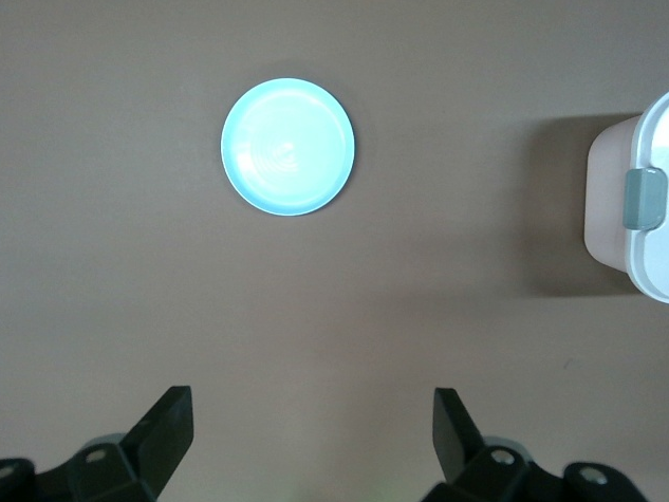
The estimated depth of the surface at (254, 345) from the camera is 24.7 inches.
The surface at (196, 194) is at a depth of 23.5 inches.
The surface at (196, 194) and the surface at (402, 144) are 12.0 inches apart.
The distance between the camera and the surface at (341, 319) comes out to 24.3 inches.
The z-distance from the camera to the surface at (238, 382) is 25.0 inches.
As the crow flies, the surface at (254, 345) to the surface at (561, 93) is 22.5 inches.
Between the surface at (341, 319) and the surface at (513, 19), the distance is 18.9 inches.
